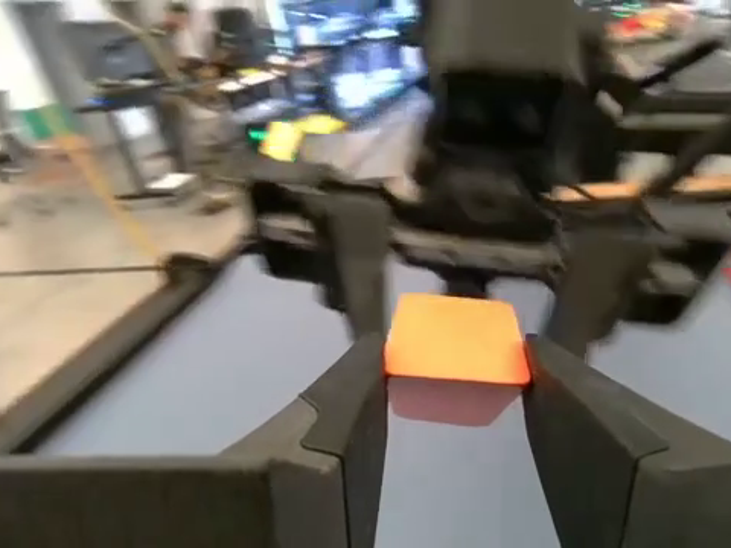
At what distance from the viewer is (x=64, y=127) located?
510.4 cm

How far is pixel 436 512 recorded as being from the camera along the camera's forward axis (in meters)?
0.279

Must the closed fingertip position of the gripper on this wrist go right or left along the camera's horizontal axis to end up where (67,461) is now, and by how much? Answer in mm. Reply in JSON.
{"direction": "left", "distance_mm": 42}

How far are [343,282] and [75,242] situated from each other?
13.674 ft

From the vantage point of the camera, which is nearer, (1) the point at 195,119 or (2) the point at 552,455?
(2) the point at 552,455

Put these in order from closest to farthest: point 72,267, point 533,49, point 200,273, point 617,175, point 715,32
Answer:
1. point 533,49
2. point 200,273
3. point 617,175
4. point 715,32
5. point 72,267

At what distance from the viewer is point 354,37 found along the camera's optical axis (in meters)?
5.151

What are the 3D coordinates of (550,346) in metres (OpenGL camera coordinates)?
(0.037, -0.014, -0.096)

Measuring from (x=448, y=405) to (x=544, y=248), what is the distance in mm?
106

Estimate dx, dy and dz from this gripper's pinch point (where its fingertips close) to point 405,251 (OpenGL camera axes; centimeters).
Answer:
(-0.2, 2.9, -9.6)

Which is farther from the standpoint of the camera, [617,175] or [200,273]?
[617,175]

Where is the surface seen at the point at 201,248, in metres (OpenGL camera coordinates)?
(-1.016, 0.156, -3.189)

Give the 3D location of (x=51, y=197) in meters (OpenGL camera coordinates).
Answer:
(-3.000, 0.736, -4.975)

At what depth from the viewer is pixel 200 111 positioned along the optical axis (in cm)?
457.5

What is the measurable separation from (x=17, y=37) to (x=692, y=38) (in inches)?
226.38

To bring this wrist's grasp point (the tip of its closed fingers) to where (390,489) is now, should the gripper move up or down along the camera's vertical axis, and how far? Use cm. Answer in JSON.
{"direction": "down", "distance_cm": 11.2}

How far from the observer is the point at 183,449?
370mm

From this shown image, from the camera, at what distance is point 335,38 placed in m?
5.149

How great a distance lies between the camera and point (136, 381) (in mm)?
463

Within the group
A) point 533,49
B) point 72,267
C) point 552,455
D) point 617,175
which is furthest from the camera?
point 72,267

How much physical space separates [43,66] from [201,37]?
5.279 ft

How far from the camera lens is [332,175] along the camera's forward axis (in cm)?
18.8

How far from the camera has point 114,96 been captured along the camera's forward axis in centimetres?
398.6

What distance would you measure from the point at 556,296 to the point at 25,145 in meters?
5.930

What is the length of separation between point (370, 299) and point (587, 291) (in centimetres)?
7.4

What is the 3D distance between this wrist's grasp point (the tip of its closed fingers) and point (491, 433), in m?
0.241

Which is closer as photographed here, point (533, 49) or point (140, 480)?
point (140, 480)
